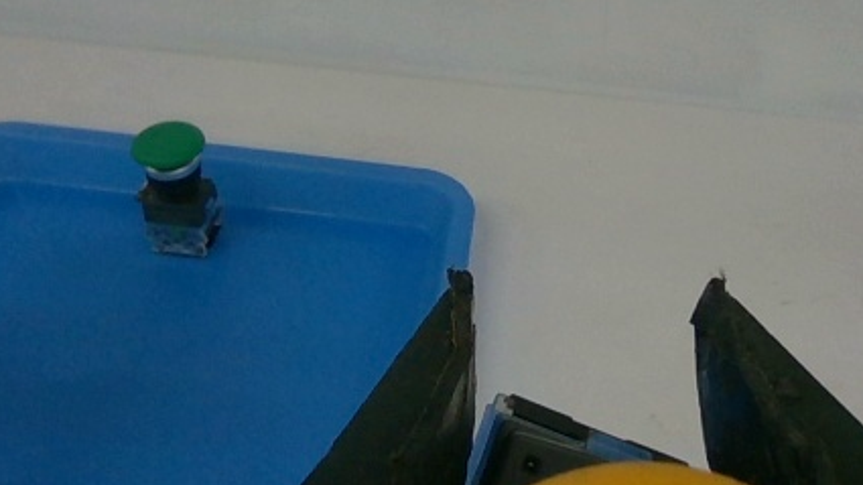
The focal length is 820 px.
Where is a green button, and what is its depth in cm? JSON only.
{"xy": [163, 147], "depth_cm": 43.7}
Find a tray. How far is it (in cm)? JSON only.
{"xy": [137, 400], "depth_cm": 40.0}
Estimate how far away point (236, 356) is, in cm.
42.6
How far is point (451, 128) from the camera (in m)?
0.608
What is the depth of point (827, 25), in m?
0.665
